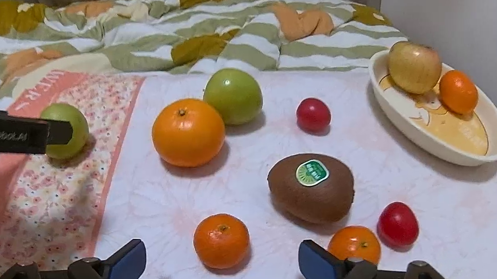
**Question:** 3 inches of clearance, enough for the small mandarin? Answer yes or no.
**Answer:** yes

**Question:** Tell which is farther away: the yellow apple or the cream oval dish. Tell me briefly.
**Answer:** The yellow apple, I'd say.

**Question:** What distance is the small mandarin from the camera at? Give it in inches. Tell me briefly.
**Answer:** Approximately 7.0 inches.

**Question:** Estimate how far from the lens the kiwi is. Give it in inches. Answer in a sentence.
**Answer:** The camera is 7.4 inches from the kiwi.

